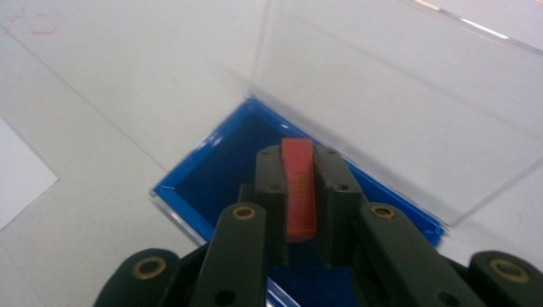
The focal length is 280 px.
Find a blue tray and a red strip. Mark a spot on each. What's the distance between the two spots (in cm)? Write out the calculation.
Blue tray: pixel (209, 175), depth ≈ 15.8 cm
Red strip: pixel (299, 192), depth ≈ 9.4 cm
Gap in the image plane ≈ 4.4 cm
Depth gap = 15.8 − 9.4 = 6.4 cm
Straight-line distance = √(gap in the image plane² + depth gap²) = √(4.4² + 6.4²) = 7.8 cm
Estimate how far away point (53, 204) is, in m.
0.170
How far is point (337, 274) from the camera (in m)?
0.134
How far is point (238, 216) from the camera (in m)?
0.070
